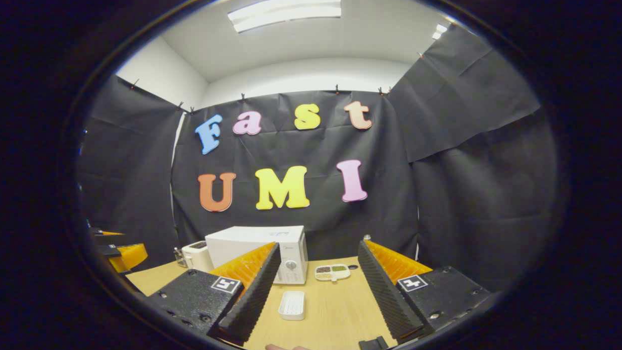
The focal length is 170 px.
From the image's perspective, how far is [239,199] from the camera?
39.60 inches

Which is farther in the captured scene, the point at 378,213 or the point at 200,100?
the point at 200,100

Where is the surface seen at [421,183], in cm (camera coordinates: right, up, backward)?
(71.5, -5.2, -86.2)

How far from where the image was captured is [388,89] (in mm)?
1229

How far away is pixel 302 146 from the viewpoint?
3.575 feet

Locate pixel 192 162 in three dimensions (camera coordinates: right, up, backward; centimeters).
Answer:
(-91.6, 12.0, -99.8)

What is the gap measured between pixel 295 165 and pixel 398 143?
76.1 centimetres

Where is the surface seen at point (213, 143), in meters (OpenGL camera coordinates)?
(-0.752, 0.278, -1.056)

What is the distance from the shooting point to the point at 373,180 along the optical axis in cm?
102.0

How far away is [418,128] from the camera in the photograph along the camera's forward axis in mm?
862

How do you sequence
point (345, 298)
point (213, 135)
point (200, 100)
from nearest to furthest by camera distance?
point (345, 298) < point (213, 135) < point (200, 100)

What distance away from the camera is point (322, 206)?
99.8 cm

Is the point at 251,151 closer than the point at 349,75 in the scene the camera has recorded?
Yes

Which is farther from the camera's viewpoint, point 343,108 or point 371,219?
point 343,108

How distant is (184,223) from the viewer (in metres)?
0.895

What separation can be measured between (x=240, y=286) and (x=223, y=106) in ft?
4.831

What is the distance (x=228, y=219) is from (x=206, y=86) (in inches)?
84.40

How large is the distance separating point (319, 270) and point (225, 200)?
79.2 centimetres

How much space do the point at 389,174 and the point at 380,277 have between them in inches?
40.91

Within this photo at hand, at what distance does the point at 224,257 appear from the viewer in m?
0.534

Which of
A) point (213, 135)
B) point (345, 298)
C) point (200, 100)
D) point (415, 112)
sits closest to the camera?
point (345, 298)

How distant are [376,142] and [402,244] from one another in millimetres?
828

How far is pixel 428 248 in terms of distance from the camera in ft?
2.287
